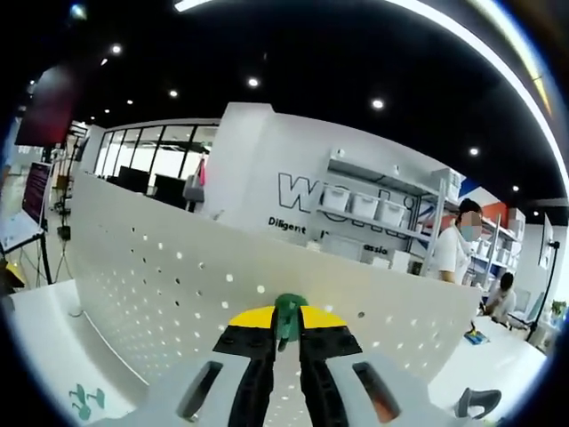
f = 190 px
The camera sees the green hook assembly at (289, 315) at a depth of 0.12 metres.
distance from the green hook assembly at (289, 315) to the mounting plate at (178, 267) is roughly 0.10 metres
The mounting plate at (178, 267) lies at roughly 0.14 metres from the camera.
The point at (365, 154) and the point at (374, 146) are 0.21 metres apart.
The photo places the point at (129, 186) at a depth of 1.93 metres.
The Euclidean distance from the point at (166, 333) to the point at (135, 189) measures 2.95 metres.
The point at (166, 333) appears at a camera distance of 0.15 metres.
